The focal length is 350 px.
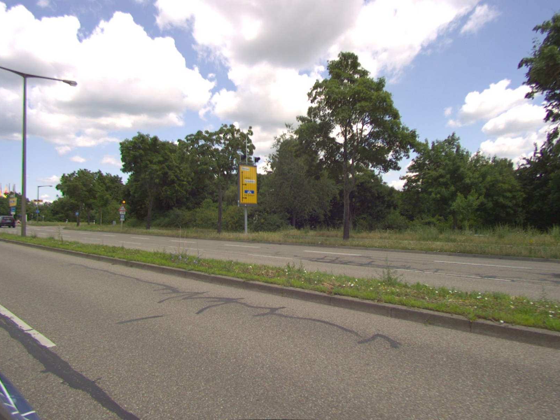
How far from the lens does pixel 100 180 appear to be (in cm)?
7466

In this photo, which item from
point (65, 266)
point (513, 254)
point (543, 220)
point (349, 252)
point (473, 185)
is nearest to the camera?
point (65, 266)

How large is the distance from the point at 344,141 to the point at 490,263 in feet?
36.6

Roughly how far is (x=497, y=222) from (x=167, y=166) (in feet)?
111

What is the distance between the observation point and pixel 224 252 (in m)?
16.3

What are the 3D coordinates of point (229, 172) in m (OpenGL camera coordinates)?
(-4.02, 2.89, -27.77)

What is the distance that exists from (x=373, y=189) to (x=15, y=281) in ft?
124

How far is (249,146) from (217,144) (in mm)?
2980

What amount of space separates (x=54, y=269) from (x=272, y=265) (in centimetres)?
645

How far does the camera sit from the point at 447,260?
1370cm

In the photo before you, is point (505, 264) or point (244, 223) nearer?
point (505, 264)

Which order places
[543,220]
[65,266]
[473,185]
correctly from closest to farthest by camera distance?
[65,266] < [473,185] < [543,220]

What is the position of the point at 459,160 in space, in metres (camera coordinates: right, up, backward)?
(16.81, 4.53, -32.84)

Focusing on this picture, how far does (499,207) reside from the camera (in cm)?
3394

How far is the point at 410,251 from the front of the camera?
16892 mm

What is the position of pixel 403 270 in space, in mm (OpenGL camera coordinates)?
(3605, -1728, -10268)

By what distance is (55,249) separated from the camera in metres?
14.8

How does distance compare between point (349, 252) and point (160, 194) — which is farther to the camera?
point (160, 194)

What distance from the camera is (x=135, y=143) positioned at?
34370 mm

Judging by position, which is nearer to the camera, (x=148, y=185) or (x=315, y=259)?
(x=315, y=259)

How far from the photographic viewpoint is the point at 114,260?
425 inches

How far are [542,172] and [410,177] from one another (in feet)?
39.7

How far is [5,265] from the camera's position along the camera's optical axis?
11.3 metres
